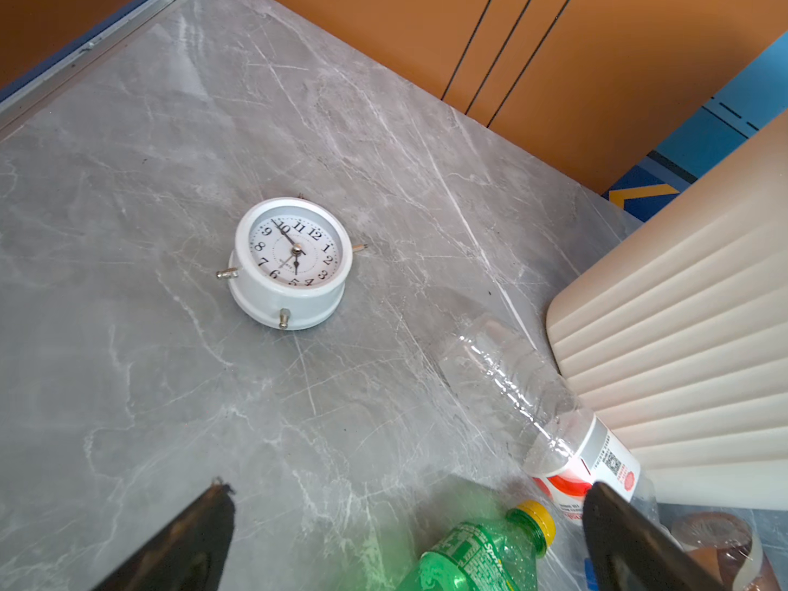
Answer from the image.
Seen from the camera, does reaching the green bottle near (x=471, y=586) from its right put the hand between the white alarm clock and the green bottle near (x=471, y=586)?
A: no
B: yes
A: no
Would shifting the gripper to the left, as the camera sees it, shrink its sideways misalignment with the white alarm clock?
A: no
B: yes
B: yes
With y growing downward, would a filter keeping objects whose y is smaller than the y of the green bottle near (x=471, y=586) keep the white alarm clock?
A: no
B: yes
B: yes
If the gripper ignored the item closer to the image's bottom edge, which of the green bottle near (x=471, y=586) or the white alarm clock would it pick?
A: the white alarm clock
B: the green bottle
A: the white alarm clock
